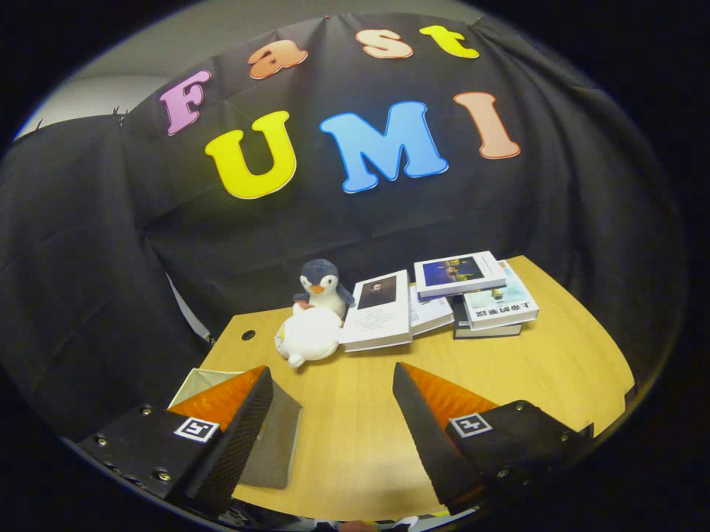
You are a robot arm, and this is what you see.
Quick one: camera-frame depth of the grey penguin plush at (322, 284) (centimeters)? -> 61.6 centimeters
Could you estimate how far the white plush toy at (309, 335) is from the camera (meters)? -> 0.541 meters
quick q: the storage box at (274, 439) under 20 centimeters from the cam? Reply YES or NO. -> NO
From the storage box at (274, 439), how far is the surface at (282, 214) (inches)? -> 29.7 inches
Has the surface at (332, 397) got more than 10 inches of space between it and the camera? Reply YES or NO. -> YES
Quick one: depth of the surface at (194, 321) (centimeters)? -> 99.7 centimeters
